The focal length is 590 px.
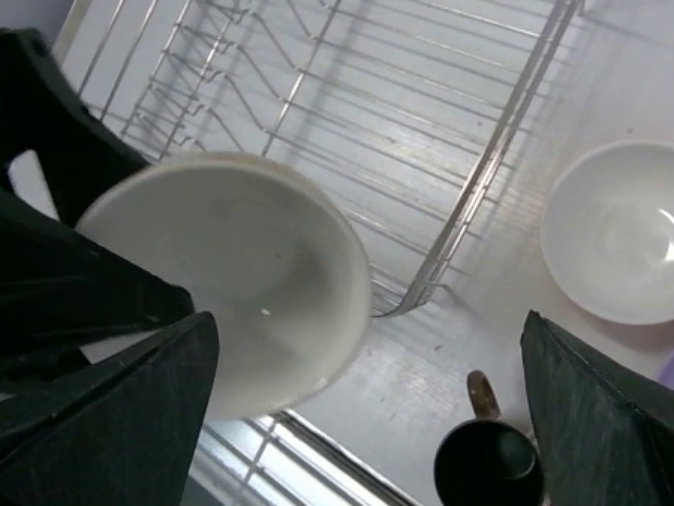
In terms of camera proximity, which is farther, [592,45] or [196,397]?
[592,45]

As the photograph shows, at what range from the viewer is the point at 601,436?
0.294 feet

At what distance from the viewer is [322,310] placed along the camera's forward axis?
0.796 feet

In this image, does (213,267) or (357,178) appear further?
(357,178)

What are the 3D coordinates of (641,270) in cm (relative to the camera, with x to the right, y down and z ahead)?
(21.3, 1.2, 39.4)

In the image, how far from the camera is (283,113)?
0.55 m

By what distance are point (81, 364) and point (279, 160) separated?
0.35 m

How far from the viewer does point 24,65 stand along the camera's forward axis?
25.4 centimetres

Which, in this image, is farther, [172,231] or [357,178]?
[357,178]

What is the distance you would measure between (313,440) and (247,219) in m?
0.32

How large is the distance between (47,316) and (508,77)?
1.244 ft

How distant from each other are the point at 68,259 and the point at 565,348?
0.542 feet

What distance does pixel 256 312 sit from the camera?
0.824 ft

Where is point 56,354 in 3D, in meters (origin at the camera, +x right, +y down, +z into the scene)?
(-0.099, 0.036, 0.215)

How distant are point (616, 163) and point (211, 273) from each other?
27.6 centimetres

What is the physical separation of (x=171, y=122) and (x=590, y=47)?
406 mm

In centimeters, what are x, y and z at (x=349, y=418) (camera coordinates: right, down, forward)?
(1.1, 13.5, 48.0)

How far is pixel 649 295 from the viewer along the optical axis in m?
0.38

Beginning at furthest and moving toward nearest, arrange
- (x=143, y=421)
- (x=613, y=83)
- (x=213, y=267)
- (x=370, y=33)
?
1. (x=370, y=33)
2. (x=613, y=83)
3. (x=213, y=267)
4. (x=143, y=421)

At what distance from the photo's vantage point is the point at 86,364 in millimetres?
224

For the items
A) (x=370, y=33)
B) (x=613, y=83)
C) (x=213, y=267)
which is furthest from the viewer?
(x=370, y=33)

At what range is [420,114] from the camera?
49.1 centimetres

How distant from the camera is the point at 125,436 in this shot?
102mm
